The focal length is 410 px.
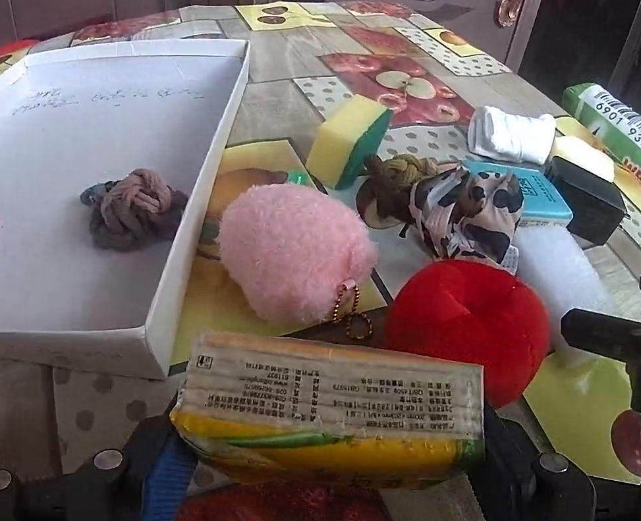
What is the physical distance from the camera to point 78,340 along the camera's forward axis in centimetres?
12.8

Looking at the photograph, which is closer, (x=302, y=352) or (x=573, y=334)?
(x=302, y=352)

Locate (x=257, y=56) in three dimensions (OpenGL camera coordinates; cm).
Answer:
(-6.9, 22.4, -40.3)

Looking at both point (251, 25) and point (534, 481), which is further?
point (251, 25)

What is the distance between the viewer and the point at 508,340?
135mm

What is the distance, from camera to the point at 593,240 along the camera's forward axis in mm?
264

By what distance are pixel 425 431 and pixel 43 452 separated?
0.16 meters

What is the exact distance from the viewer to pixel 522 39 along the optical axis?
933 millimetres

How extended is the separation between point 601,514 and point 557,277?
0.17m

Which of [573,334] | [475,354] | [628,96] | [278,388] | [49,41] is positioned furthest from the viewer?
[628,96]

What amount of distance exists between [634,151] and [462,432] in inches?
27.35

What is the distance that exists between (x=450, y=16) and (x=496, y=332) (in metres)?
1.00

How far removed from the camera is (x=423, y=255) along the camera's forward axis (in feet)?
0.75

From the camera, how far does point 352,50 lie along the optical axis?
17.34 inches

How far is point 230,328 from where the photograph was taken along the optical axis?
0.597 feet

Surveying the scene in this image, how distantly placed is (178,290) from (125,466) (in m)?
0.11

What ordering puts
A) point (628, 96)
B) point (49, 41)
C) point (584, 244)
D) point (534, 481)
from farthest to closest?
point (628, 96)
point (49, 41)
point (584, 244)
point (534, 481)

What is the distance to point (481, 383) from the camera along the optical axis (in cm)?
9.2

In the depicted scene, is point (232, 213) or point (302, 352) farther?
point (232, 213)

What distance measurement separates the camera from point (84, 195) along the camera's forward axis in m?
0.21

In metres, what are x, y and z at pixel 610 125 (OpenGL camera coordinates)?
(0.500, 0.244, -0.546)

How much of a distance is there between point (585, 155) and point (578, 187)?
0.293 feet

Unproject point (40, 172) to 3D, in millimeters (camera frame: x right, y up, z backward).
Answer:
(-203, 66, -239)
